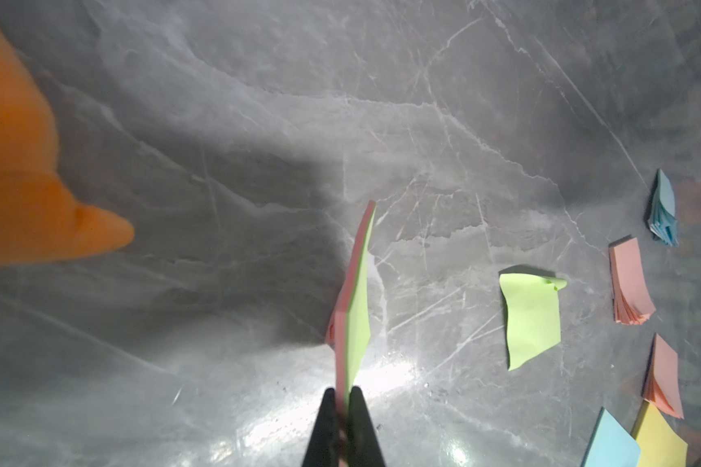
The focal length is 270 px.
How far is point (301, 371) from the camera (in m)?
0.14
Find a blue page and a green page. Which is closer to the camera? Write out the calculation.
Blue page: pixel (612, 452), depth ≈ 28.8 cm
Green page: pixel (528, 290), depth ≈ 22.3 cm
Compare the depths: 22.3 < 28.8
Closer: green page
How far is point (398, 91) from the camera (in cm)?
16.7
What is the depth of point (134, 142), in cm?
11.2
